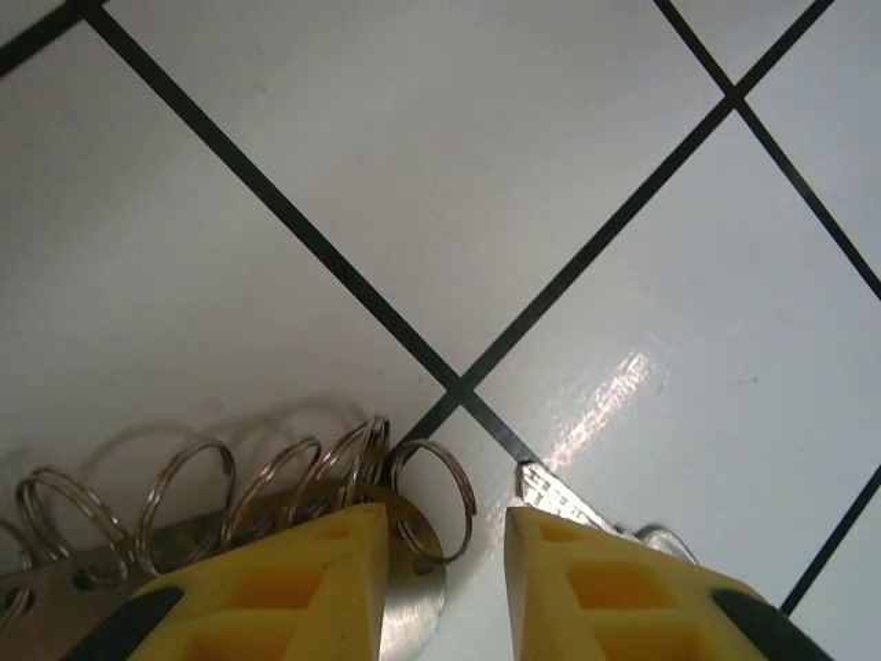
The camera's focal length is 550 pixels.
Query: is the gripper right of the silvery key at (554, 493)
[A] No [B] Yes
Result: A
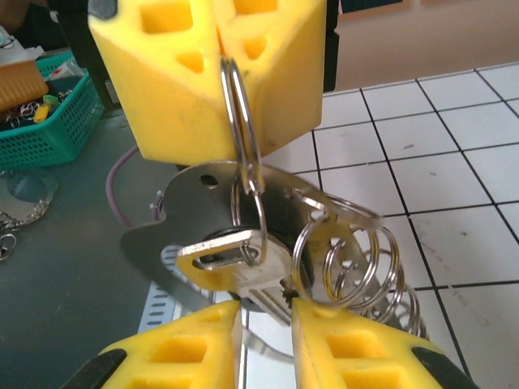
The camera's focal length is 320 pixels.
Query: is the gripper right of the key at (215, 257)
[A] No [B] Yes
Result: B
